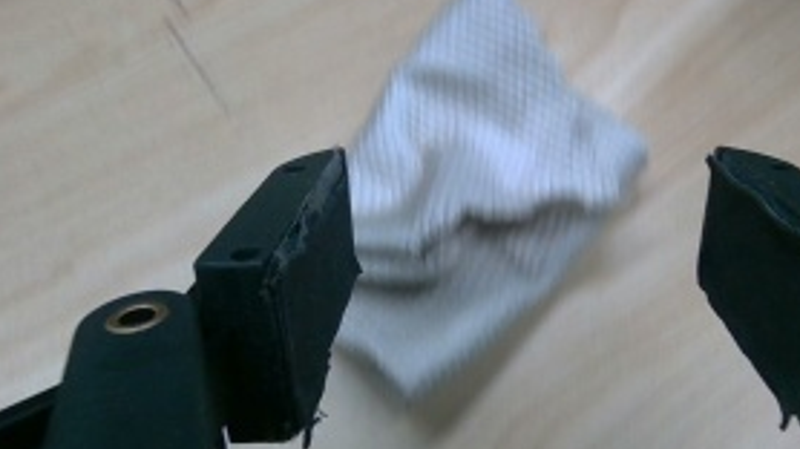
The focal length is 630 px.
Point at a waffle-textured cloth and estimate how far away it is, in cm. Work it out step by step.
Position in the image: (493, 162)
Opposite edges: (343, 343), (560, 71)
Size in the image = √((560 - 343)² + (343 - 71)²) = 348 px
Actual size ≈ 10.2 cm
Distance = focal length × actual size / size in the image = 630 × 10.2 / 348 = 18.5 cm
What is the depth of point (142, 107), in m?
0.223
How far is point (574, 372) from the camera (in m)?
0.170
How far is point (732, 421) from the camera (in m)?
0.163
